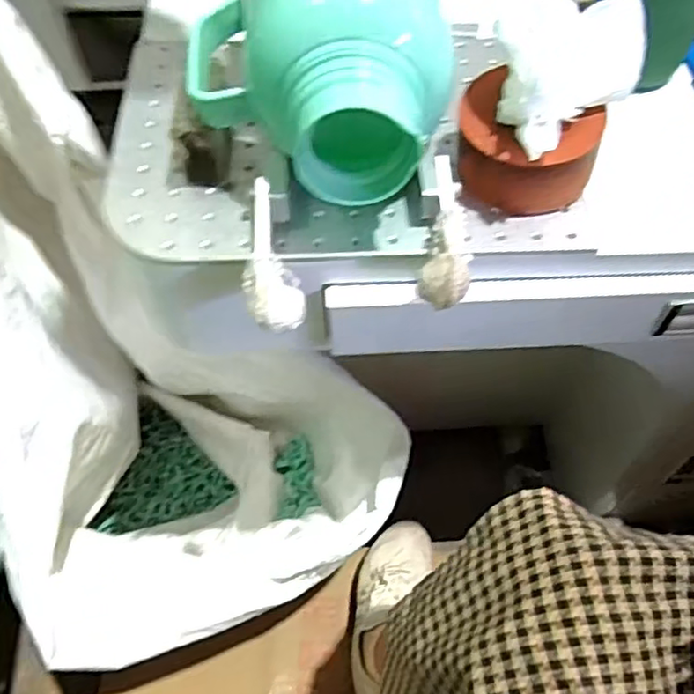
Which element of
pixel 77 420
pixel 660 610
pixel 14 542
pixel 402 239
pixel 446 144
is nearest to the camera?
pixel 660 610

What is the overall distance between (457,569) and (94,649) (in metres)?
0.375

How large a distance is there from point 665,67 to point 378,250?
0.972 ft

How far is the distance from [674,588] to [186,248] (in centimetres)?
38.5

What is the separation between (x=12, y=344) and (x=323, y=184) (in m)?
0.422

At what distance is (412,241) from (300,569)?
1.289 ft

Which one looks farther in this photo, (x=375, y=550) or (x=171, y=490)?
(x=171, y=490)

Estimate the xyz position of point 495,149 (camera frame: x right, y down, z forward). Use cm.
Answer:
(9.8, -12.6, 42.5)

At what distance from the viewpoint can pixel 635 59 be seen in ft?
1.370

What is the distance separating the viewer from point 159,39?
1.942 ft

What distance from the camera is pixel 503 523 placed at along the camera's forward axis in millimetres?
455

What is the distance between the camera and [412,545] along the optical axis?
81.1 centimetres

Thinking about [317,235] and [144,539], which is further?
[144,539]

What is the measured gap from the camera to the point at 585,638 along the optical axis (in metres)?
0.361

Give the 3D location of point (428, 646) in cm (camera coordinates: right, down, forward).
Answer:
(6.2, 22.3, 45.8)

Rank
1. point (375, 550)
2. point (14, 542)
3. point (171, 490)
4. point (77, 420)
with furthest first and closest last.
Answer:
point (171, 490) → point (375, 550) → point (77, 420) → point (14, 542)

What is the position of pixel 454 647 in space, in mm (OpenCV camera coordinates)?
(75, 206, 420)

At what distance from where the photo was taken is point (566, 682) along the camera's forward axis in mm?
351

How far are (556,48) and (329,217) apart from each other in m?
0.186

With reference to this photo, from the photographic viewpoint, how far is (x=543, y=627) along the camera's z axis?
37.3cm

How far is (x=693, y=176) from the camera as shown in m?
0.615

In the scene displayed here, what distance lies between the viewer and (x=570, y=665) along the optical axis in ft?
1.161

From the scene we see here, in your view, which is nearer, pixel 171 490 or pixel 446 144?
pixel 446 144
